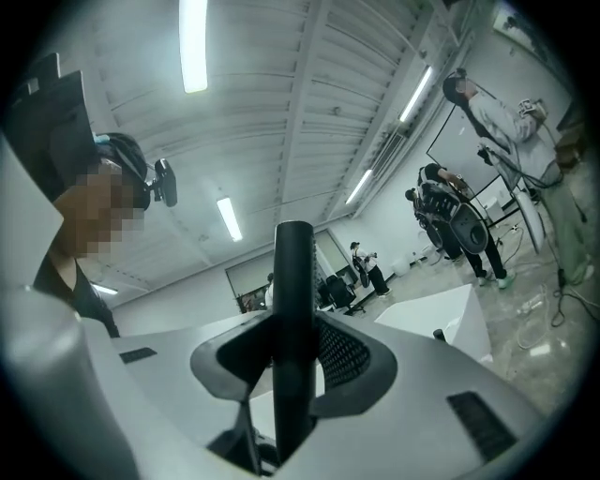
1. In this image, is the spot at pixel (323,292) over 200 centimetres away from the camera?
Yes.
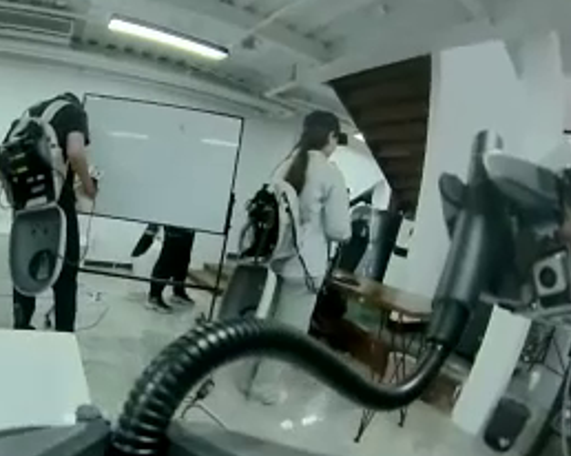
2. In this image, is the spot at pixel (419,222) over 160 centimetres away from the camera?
Yes.
